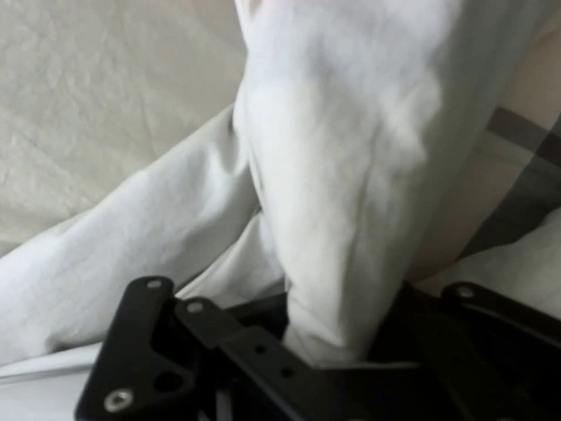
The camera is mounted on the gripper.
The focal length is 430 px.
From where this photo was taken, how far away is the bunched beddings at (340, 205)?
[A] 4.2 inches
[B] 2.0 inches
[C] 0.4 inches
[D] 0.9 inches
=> [A] 4.2 inches
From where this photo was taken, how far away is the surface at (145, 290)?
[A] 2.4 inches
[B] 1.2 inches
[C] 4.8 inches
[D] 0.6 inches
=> [C] 4.8 inches
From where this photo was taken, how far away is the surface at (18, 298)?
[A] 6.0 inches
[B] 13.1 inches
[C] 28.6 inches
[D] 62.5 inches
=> [A] 6.0 inches
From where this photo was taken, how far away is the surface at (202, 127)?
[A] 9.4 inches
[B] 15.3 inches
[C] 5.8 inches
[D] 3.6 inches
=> [C] 5.8 inches
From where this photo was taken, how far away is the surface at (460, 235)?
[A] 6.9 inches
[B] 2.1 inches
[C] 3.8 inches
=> [A] 6.9 inches
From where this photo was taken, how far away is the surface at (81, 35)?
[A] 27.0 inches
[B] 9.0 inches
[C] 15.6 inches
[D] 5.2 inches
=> [D] 5.2 inches
